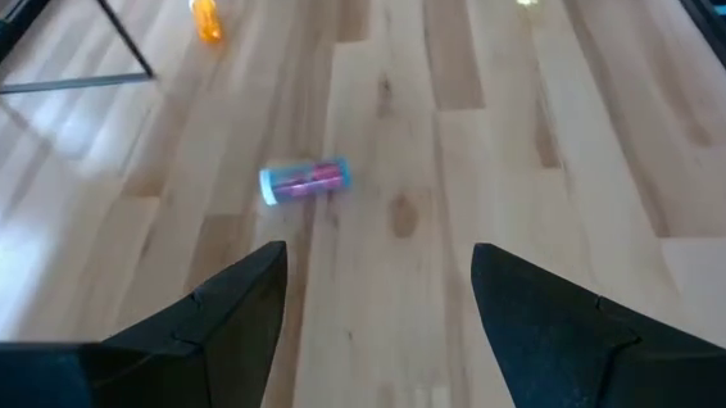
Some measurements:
Prompt: If a crop mistakenly cut the orange bottle at [205, 17] out of the photo, which half was removed, right or left?
Response: Left

Prompt: Does dragging the orange bottle at [205, 17] rightward take it away from the middle of the image?
Response: No

Prompt: If a robot cleared objects in order of distance from the camera, nearest first, would the fallen bottle at [305, 177] be cleared before the orange bottle at [205, 17]?
Response: Yes

